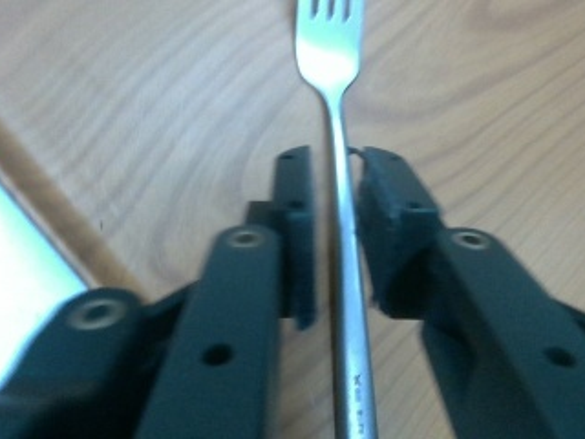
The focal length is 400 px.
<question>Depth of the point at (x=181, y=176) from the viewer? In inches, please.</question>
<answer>Roughly 4.9 inches</answer>
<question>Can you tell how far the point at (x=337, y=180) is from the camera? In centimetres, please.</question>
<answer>Roughly 12.5 centimetres</answer>
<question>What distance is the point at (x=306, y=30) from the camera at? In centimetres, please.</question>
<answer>Roughly 13.6 centimetres</answer>
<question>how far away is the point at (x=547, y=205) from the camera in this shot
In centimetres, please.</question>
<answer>Roughly 15.5 centimetres</answer>
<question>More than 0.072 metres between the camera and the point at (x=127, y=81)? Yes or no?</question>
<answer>Yes</answer>
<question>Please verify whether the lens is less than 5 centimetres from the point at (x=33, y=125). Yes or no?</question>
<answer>No</answer>
